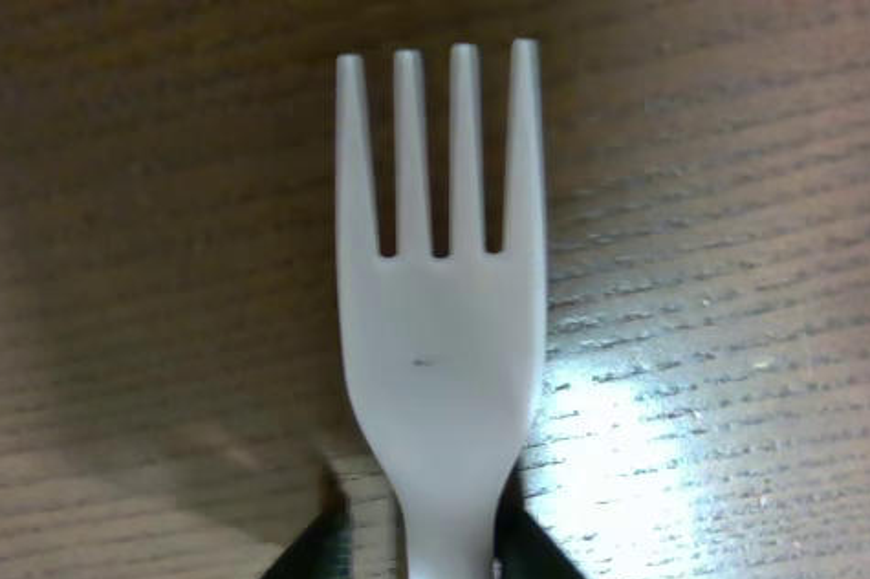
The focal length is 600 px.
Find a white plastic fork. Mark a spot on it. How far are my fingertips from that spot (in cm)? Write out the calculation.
Where the fingertips would meet: pixel (407, 542), depth ≈ 9.5 cm
White plastic fork: pixel (440, 314), depth ≈ 7.7 cm
Ahead = object depth - fingertip depth = 7.7 - 9.5 = -1.8 cm
Right of the fingertips ≈ 0.4 cm
Down from the fingertips ≈ -3.6 cm
Distance = sqrt(ahead^2 + right^2 + down^2) = sqrt((-1.8)^2 + 0.4^2 + (-3.6)^2) = 4.0 cm
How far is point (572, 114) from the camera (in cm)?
6.7
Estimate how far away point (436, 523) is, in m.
0.090
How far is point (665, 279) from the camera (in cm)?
7.6
